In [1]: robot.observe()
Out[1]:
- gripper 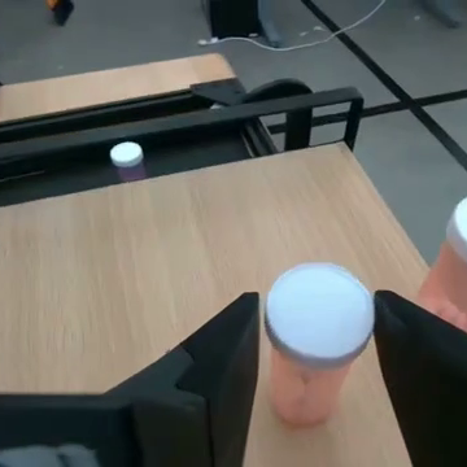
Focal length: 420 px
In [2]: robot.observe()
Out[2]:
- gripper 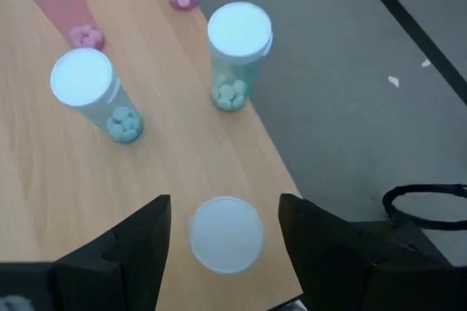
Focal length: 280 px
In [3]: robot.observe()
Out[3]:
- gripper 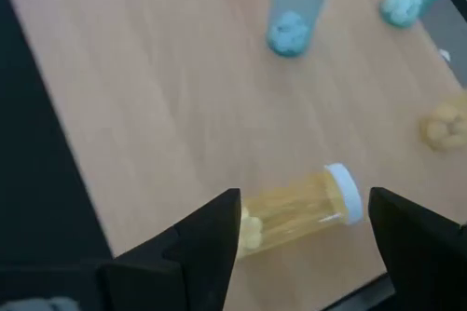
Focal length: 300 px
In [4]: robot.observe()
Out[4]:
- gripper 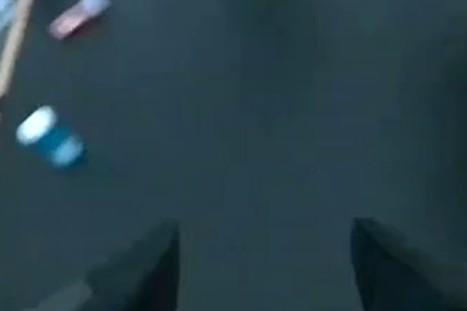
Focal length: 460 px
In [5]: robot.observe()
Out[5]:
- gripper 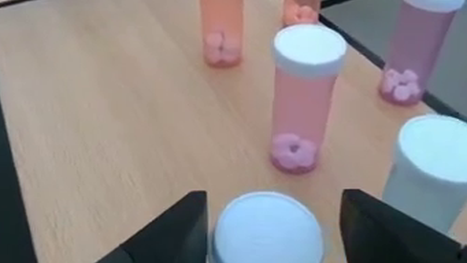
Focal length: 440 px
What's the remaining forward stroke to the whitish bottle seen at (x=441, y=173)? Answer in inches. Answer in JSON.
{"estimate_in": 0.3}
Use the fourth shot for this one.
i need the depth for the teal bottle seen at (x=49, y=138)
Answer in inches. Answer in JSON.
{"estimate_in": 17.1}
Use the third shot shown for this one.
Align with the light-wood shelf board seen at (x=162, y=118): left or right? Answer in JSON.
{"estimate": "left"}
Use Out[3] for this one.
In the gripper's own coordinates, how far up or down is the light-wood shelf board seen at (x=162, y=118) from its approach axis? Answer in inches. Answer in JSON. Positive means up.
{"up_in": 0.7}
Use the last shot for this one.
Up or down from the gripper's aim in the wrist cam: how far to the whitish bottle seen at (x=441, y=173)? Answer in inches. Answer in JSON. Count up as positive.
{"up_in": 0.2}
